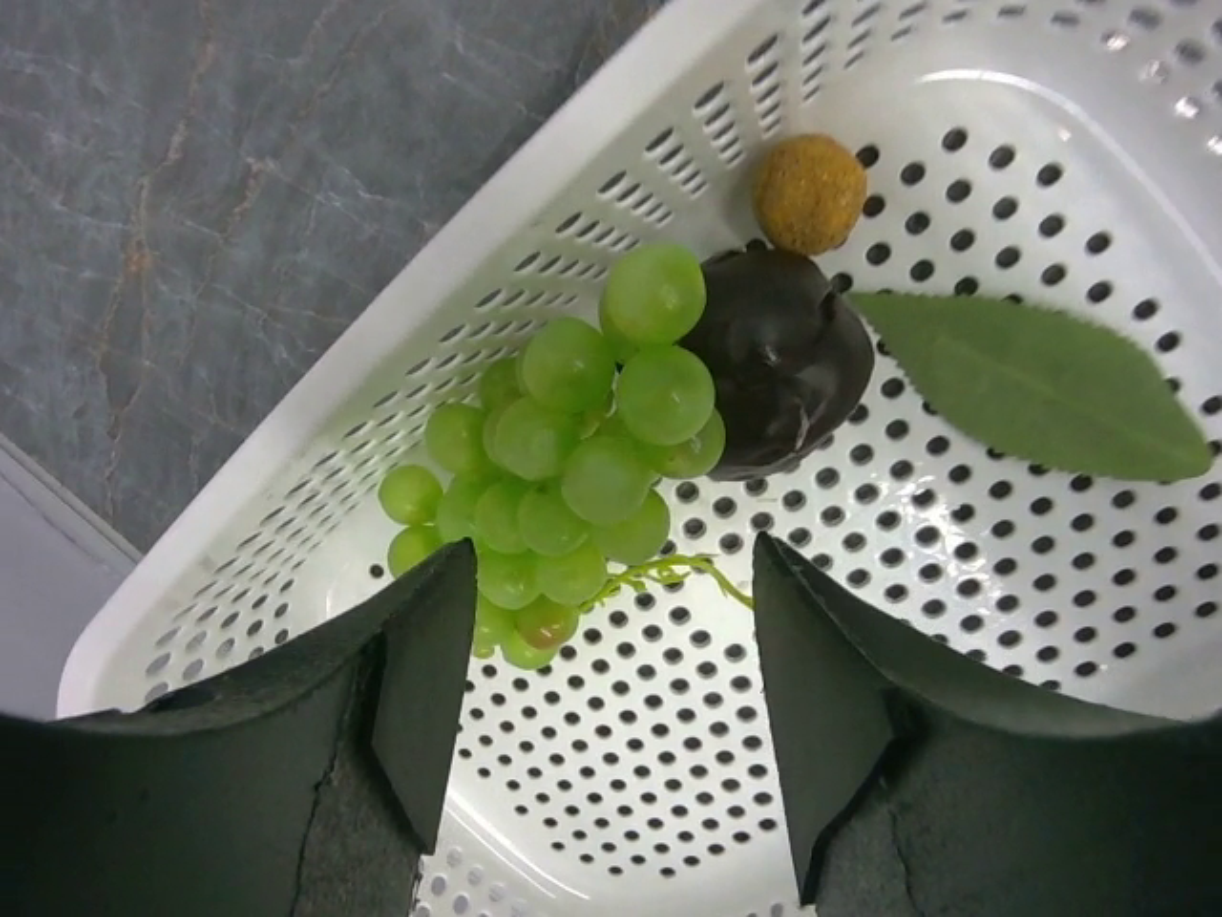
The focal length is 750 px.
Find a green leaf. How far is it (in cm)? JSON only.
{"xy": [1033, 381], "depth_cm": 19.5}
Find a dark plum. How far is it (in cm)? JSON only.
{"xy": [787, 352], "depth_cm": 15.6}
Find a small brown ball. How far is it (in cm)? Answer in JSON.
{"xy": [808, 191], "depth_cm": 17.1}
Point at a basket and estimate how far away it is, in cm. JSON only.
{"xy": [1037, 138], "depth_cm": 17.9}
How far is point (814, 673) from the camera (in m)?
0.101
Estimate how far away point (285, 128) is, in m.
0.220
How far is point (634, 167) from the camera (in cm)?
14.1
